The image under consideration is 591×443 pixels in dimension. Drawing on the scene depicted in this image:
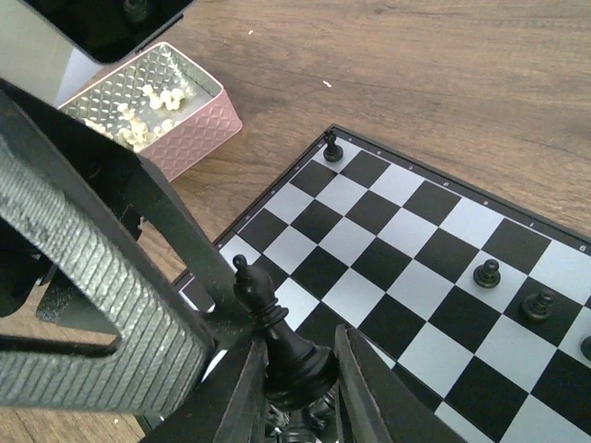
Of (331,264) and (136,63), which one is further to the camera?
(136,63)

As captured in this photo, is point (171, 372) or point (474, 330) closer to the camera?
point (171, 372)

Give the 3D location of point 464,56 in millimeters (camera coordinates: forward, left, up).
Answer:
(374, -179, 173)

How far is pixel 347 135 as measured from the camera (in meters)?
0.332

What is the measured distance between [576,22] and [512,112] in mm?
140

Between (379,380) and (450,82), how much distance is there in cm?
36.7

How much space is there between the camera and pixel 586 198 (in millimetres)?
261

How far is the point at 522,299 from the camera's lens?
0.724ft

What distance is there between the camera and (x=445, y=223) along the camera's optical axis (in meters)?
0.260

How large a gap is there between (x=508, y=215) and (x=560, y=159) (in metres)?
0.082

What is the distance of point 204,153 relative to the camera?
0.387 metres

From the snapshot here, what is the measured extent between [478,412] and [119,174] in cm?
21.5

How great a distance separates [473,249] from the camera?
245 millimetres

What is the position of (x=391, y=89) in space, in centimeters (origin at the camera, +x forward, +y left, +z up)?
(37.5, -10.3, 13.9)

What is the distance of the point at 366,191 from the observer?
293mm

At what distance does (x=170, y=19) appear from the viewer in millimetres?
120

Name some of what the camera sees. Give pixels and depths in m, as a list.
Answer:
- black bishop [277, 337]: 0.088 m

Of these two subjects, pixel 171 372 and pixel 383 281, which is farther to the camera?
pixel 383 281
